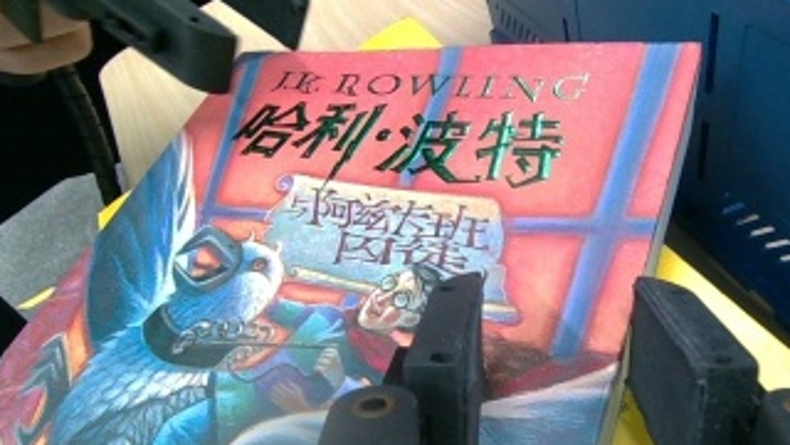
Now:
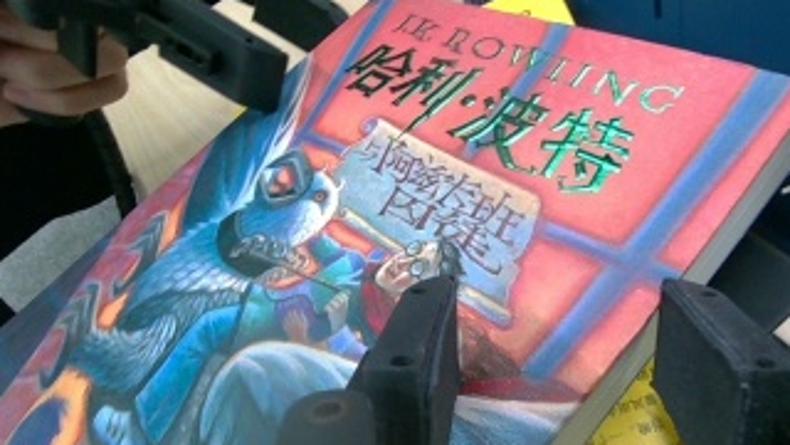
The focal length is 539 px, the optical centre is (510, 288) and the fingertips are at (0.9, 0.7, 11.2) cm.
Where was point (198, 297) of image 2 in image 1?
[149, 408]
